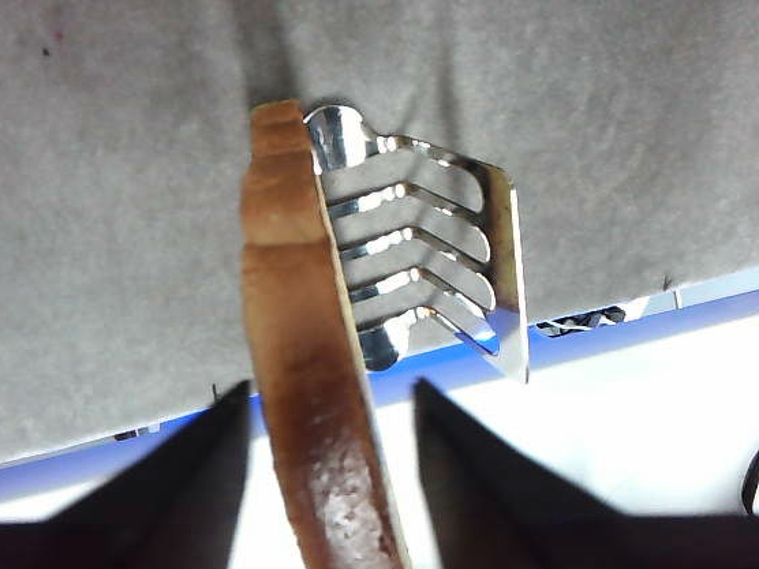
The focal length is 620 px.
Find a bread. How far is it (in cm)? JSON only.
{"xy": [302, 337], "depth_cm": 10.3}
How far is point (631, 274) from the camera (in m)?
0.292
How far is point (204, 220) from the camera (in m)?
0.223
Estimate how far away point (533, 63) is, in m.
0.236
